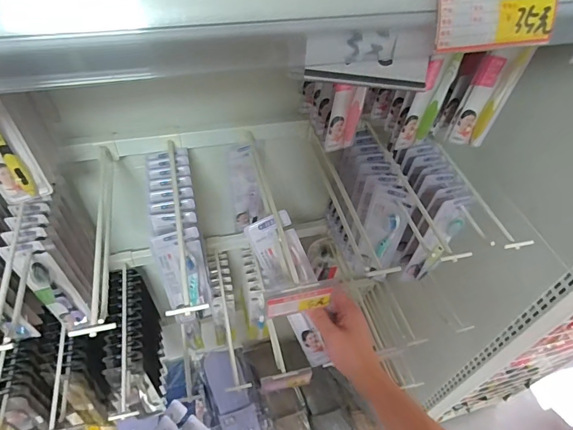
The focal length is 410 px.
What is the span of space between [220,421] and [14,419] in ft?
1.939

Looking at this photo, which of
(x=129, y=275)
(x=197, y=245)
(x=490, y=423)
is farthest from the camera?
(x=490, y=423)

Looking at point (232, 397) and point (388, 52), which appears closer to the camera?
point (388, 52)

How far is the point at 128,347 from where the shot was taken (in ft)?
2.212

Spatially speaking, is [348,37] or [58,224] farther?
[58,224]

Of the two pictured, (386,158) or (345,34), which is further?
(386,158)

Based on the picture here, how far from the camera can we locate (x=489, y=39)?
0.209 meters

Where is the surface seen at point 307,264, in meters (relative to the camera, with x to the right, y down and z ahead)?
(0.027, 0.065, 0.541)

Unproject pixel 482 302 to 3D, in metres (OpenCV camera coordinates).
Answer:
(0.365, 0.162, 0.755)

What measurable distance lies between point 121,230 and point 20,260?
0.908 feet

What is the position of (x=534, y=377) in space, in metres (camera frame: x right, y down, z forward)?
(0.709, 0.465, 1.159)

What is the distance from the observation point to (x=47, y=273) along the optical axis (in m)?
0.509

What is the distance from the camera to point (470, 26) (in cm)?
20.3

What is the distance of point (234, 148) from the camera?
607mm

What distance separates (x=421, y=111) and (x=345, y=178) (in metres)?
0.196

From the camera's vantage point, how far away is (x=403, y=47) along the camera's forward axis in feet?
0.703

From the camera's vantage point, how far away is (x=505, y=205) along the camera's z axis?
667 millimetres

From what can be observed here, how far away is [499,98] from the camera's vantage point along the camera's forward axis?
0.484m

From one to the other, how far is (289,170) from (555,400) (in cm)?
178.8

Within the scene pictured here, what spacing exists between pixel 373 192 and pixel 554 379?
172.3 cm

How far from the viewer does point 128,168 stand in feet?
2.108

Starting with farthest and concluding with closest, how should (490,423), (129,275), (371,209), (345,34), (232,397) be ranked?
(490,423) > (232,397) > (129,275) > (371,209) > (345,34)

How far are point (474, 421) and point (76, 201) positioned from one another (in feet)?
4.940
